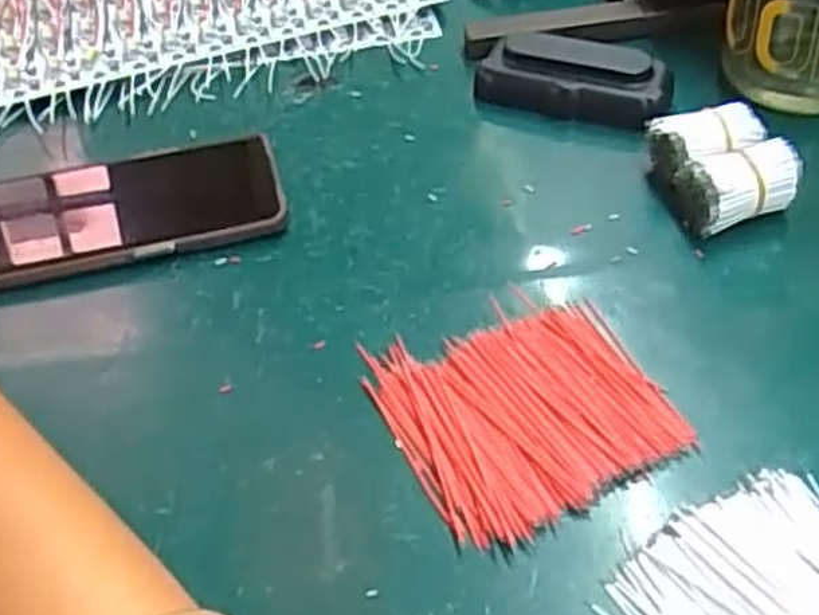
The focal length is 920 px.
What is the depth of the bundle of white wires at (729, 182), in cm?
43.7
